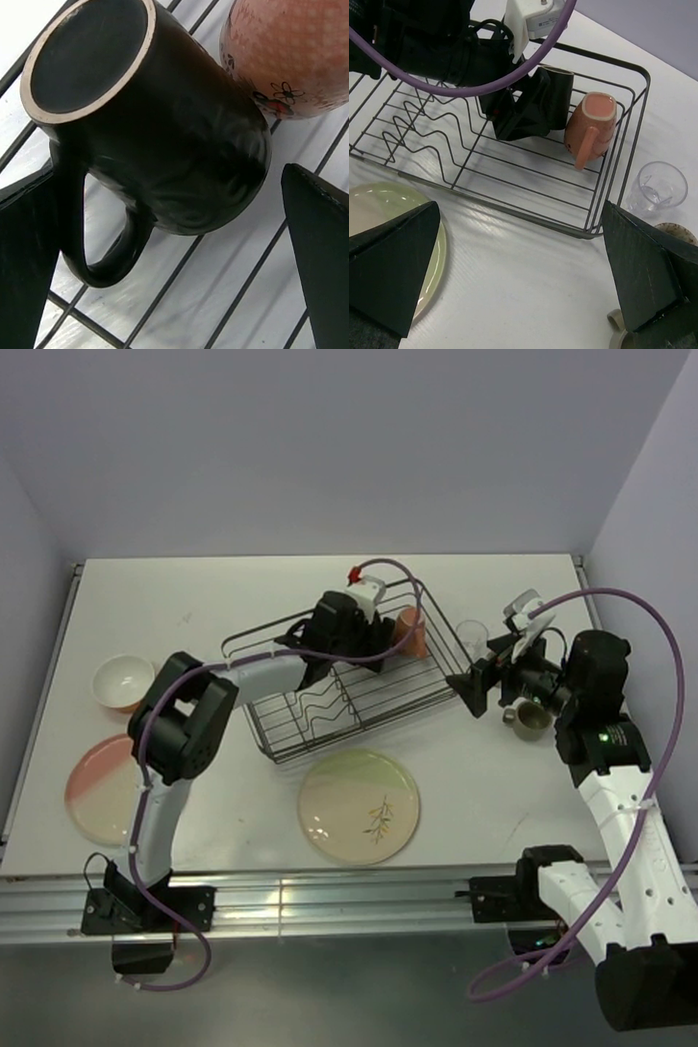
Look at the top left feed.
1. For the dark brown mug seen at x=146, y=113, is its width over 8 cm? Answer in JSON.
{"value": false}
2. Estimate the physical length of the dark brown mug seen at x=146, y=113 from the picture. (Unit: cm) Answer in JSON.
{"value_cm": 9.3}
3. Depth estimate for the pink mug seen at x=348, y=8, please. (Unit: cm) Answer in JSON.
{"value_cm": 10.3}
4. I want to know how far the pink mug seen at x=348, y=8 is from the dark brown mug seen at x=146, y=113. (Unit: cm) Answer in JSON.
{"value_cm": 6.2}
